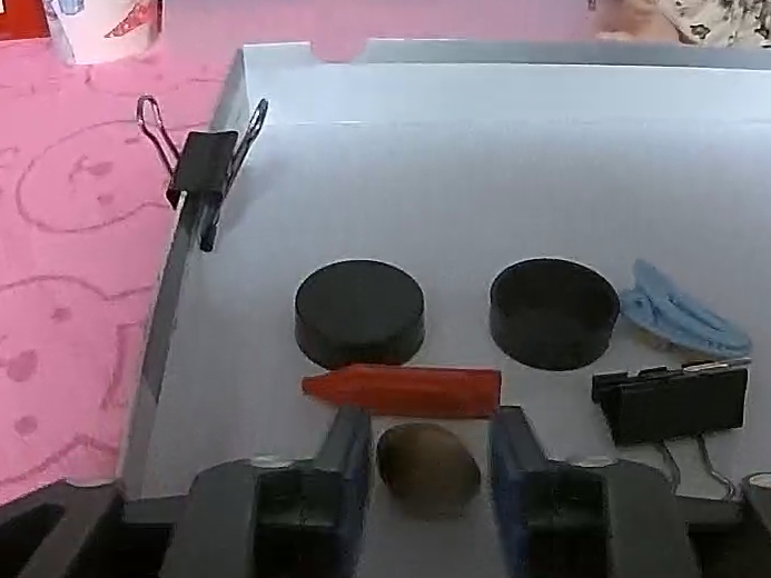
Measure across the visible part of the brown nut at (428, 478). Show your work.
True size ≈ 2.1 cm
Edges: (428, 422), (428, 520)
Size in the image = 520 − 422 = 98 px
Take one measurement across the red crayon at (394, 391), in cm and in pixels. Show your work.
True size ≈ 4.6 cm
Edges: (301, 389), (499, 395)
Size in the image = √((499 − 301)² + (395 − 389)²) = 198 px
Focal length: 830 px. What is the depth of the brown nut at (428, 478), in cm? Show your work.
Distance = focal length × true size ÷ size in the image = 830 × 2.1 ÷ 98 = 17.8 cm
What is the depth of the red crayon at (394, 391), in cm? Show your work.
Distance = focal length × true size ÷ size in the image = 830 × 4.6 ÷ 198 = 19.3 cm
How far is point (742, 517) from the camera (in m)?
0.089
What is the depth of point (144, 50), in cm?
38.2
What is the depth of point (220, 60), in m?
0.375
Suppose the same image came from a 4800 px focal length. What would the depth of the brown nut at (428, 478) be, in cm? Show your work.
Distance = focal length × true size ÷ size in the image = 4800 × 2.1 ÷ 98 = 102.9 cm
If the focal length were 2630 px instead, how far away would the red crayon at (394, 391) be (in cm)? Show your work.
Distance = focal length × true size ÷ size in the image = 2630 × 4.6 ÷ 198 = 61.1 cm
